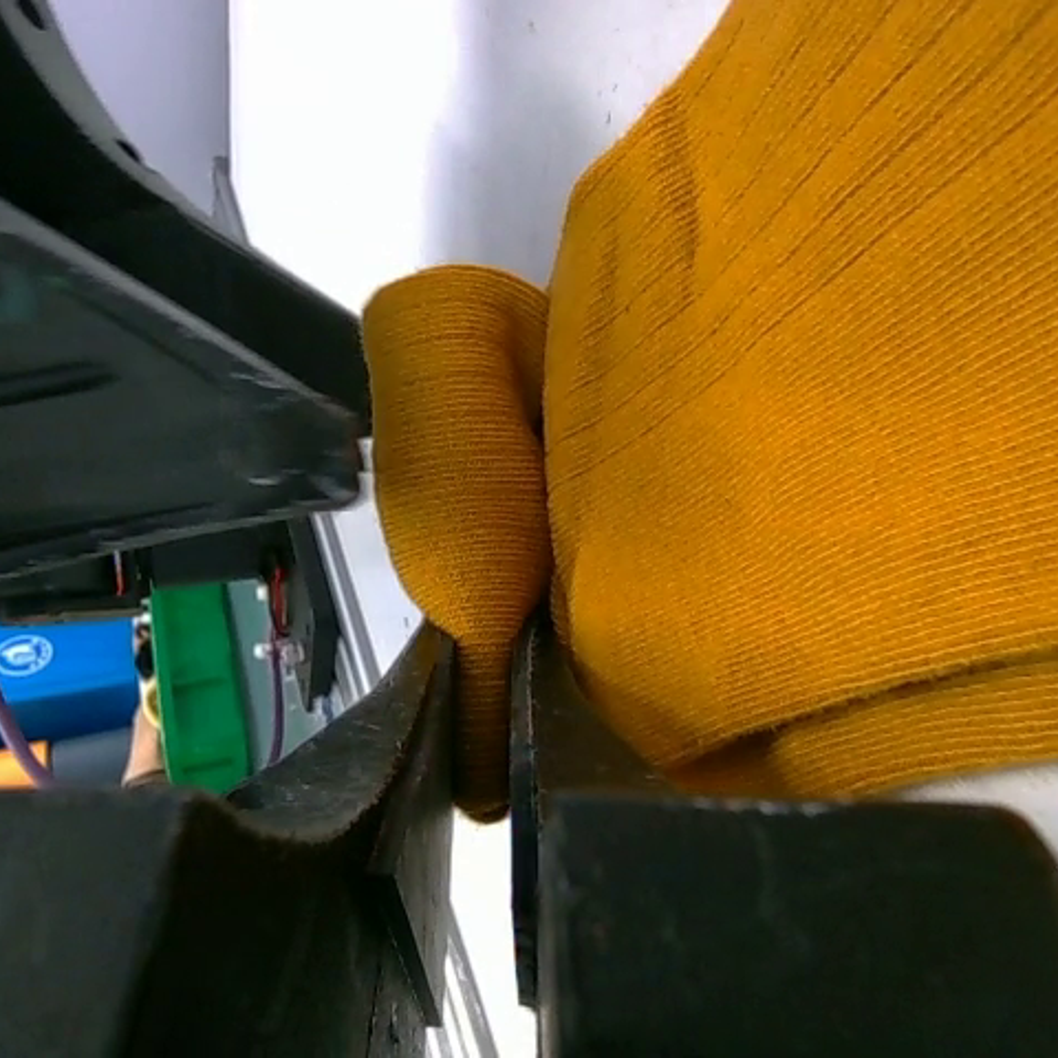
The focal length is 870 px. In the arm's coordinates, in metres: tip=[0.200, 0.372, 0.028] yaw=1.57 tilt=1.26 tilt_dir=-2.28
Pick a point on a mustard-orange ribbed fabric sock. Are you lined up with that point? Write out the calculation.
Mustard-orange ribbed fabric sock: at (860, 486)
Where the gripper would land, going straight down: (491, 632)
Gap right in the picture ≈ 0.076 m
Gap up in the picture ≈ 0.036 m
Picture right, in the arm's axes = (cos(yaw), sin(yaw)) = (cos(1.57), sin(1.57)) = (0.001, 1.000)
Picture up, in the arm's axes = (-sin(yaw), cos(yaw)) = (-1.000, 0.001)
Move = gap right * picture right + gap up * picture up = 0.076 * (0.001, 1.000) + 0.036 * (-1.000, 0.001) = (-0.036, 0.076) m
New position = tip + move = (0.200, 0.372) + (-0.036, 0.076) = (0.164, 0.448) m
Length of the move = sqrt((-0.036)^2 + 0.076^2) = 0.084 m
Lined up (within 0.02 m)? 0.084 >= 0.02, so no
